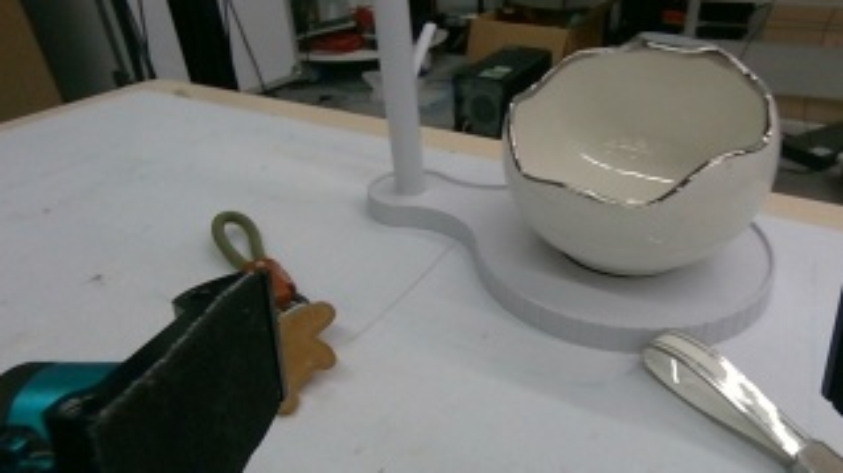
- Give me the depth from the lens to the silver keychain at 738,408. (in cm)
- 23.8 cm.
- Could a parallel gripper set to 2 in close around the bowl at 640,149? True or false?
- False.
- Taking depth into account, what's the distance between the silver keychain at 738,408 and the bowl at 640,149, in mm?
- 165 mm.
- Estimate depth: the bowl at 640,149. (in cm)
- 34.0 cm.
